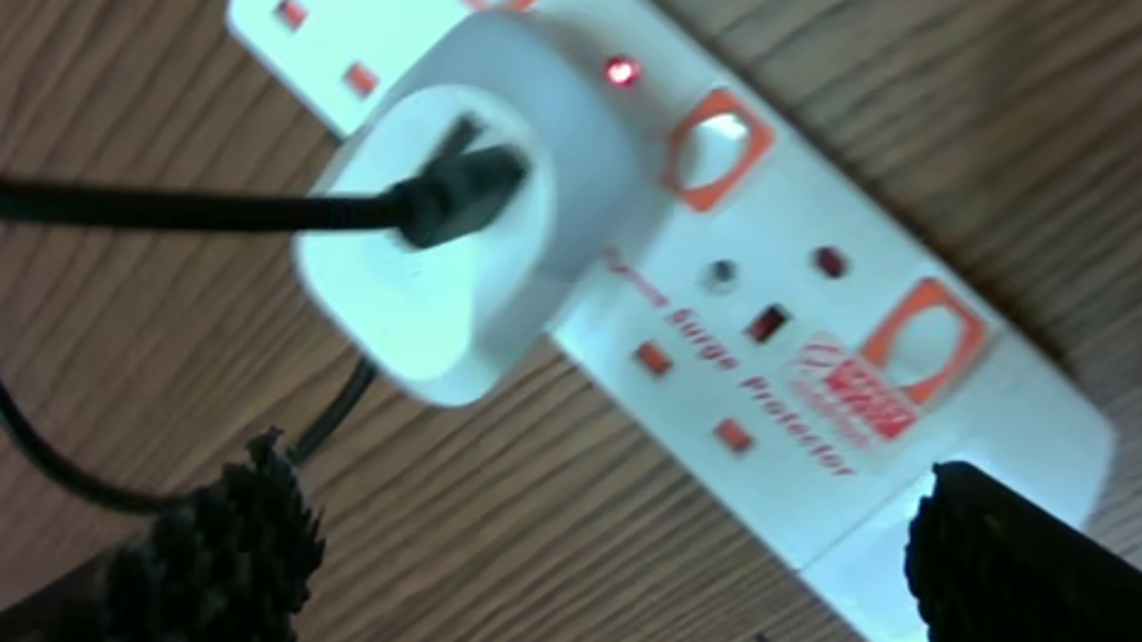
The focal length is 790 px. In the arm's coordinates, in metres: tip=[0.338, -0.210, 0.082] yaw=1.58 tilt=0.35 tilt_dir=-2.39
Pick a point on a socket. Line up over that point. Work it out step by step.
Socket: at (831, 302)
Spot straight below the gripper: (706, 336)
Offset right in the picture ≈ 0.023 m
Offset up in the picture ≈ 0.009 m
Picture right, in the arm's axes = (cos(yaw), sin(yaw)) = (cos(1.58), sin(1.58)) = (-0.009, 1.000)
Picture up, in the arm's axes = (-sin(yaw), cos(yaw)) = (-1.000, -0.009)
Move = offset right * picture right + offset up * picture up = 0.023 * (-0.009, 1.000) + 0.009 * (-1.000, -0.009) = (-0.009, 0.023) m
New position = tip + move = (0.338, -0.210) + (-0.009, 0.023) = (0.329, -0.187) m
Length of the move = sqrt((-0.009)^2 + 0.023^2) = 0.025 m
Lined up to begin with (within 0.02 m)? 0.025 >= 0.02, so no
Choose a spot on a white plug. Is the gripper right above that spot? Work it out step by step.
White plug: at (435, 312)
Spot straight below the gripper: (706, 336)
Offset right in the picture ≈ -0.041 m
Offset up in the picture ≈ 0.011 m
Picture right, in the arm's axes = (cos(yaw), sin(yaw)) = (cos(1.58), sin(1.58)) = (-0.009, 1.000)
Picture up, in the arm's axes = (-sin(yaw), cos(yaw)) = (-1.000, -0.009)
Move = offset right * picture right + offset up * picture up = -0.041 * (-0.009, 1.000) + 0.011 * (-1.000, -0.009) = (-0.011, -0.041) m
New position = tip + move = (0.338, -0.210) + (-0.011, -0.041) = (0.327, -0.251) m
Length of the move = sqrt((-0.011)^2 + (-0.041)^2) = 0.042 m
Lined up (within 0.02 m)? 0.042 >= 0.02, so no
